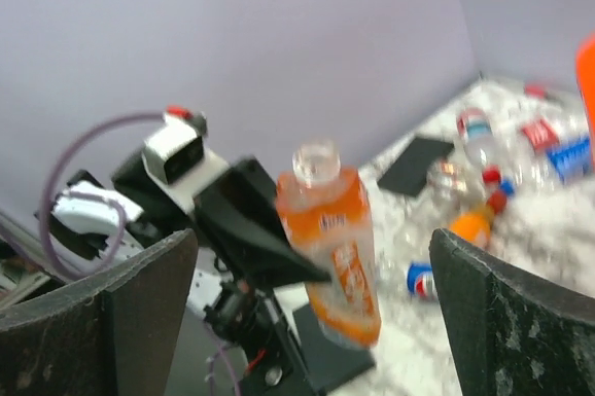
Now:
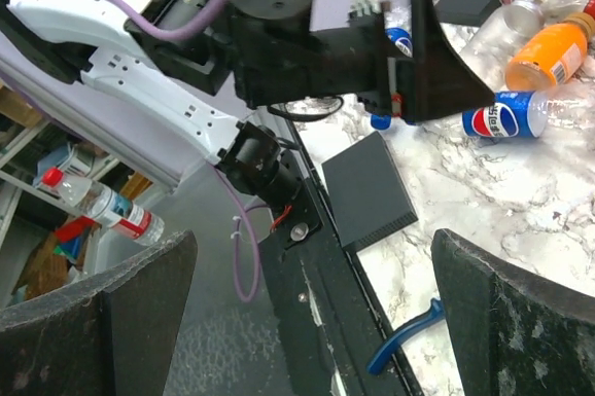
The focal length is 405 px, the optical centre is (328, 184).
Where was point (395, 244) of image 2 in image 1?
[359, 389]
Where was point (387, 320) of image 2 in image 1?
out of view
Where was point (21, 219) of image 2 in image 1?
out of view
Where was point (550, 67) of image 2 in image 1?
hidden
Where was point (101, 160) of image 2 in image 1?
[30, 277]
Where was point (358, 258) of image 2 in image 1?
out of view
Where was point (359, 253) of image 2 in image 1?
out of view
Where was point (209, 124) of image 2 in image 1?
[203, 285]
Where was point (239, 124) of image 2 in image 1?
[222, 283]
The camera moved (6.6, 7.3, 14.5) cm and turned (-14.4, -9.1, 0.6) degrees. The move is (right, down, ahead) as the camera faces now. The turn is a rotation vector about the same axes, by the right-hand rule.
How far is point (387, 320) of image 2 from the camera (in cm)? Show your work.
Match in image 1: out of view, so can't triangulate
Depth ≈ 45.4 cm
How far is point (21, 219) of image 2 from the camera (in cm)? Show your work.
Match in image 1: out of view, so can't triangulate
Depth ≈ 270.4 cm
